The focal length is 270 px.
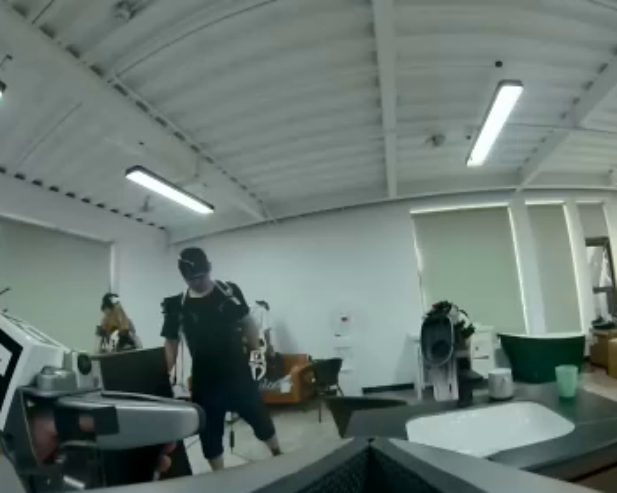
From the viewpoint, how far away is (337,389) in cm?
300.9

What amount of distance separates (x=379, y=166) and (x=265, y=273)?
2197mm

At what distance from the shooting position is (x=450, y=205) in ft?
11.888

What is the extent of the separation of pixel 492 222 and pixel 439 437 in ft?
12.694

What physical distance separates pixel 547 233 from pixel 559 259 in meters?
0.463

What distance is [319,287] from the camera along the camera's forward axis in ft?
12.356

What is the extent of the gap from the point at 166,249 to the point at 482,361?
512.6 centimetres

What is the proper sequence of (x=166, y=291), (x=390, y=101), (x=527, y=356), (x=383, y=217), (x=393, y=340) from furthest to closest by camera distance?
1. (x=166, y=291)
2. (x=383, y=217)
3. (x=393, y=340)
4. (x=527, y=356)
5. (x=390, y=101)

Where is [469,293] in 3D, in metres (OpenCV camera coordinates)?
(2.265, 0.600, 3.276)

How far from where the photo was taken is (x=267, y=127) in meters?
2.549

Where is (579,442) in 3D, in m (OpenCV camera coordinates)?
(0.572, 0.407, 0.280)

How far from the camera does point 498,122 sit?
6.011ft

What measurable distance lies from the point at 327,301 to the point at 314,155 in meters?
1.906

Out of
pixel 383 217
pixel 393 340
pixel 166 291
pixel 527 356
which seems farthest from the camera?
pixel 166 291

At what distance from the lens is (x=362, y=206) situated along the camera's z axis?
393.5 cm

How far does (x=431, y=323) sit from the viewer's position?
2089mm

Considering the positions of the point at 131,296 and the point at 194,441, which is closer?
the point at 194,441

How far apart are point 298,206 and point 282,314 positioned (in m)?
1.558

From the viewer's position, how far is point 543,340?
2163 mm

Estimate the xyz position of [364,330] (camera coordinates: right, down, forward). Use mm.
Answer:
(731, 1131, 3443)

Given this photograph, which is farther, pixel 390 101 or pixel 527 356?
pixel 527 356

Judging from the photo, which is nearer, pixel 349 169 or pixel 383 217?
pixel 349 169

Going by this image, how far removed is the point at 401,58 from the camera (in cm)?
177.2
